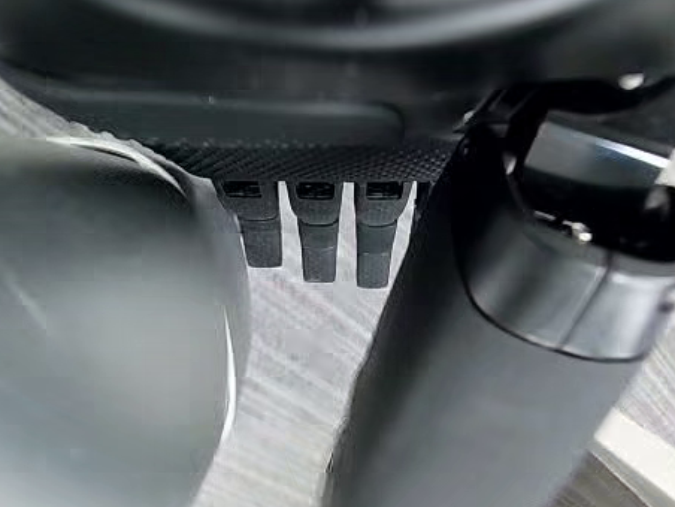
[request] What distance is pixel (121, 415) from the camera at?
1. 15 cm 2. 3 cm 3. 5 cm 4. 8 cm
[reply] 4.
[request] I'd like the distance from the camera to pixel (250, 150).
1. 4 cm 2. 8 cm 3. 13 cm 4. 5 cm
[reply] 2.
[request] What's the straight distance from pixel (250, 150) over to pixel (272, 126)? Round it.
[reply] 2 cm
